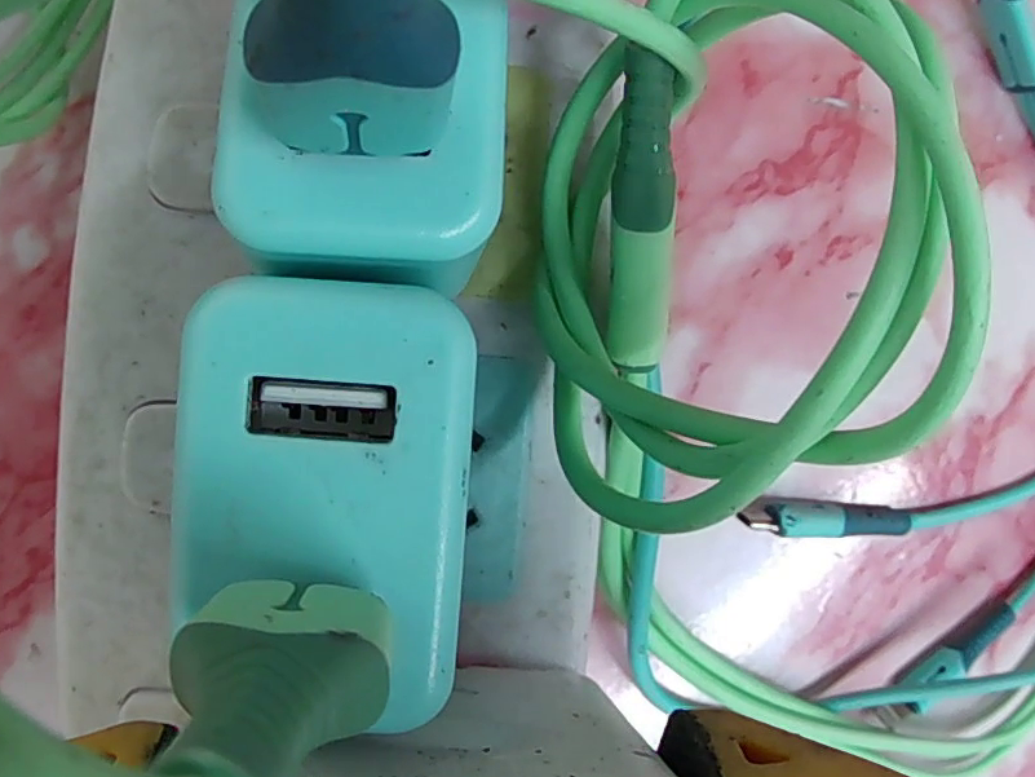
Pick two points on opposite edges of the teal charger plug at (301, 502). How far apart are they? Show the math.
Physical span ≈ 2.5 cm
Edge pixels: (173, 495), (466, 513)
Apparent span = √((466 − 173)² + (513 − 495)²) = 294 px
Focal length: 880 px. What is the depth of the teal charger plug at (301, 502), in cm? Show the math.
Distance from the camera = focal length × physical span / apparent span = 880 × 2.5 / 294 = 7.5 cm
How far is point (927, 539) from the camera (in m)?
0.151
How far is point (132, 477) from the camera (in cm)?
11.1
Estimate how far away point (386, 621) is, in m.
0.071
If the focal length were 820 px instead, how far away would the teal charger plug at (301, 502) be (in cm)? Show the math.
Distance from the camera = focal length × physical span / apparent span = 820 × 2.5 / 294 = 7.0 cm
